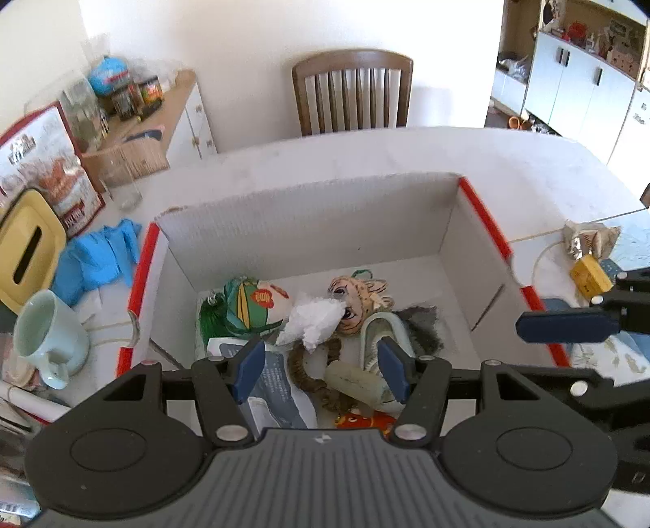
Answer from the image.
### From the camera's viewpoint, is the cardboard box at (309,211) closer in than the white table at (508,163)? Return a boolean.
True

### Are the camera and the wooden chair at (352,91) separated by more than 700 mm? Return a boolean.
True

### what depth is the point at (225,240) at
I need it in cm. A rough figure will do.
27 cm

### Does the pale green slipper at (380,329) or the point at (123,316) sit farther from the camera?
The point at (123,316)

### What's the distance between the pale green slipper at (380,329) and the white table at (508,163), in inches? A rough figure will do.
17 in

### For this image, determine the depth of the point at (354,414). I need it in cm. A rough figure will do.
22 cm

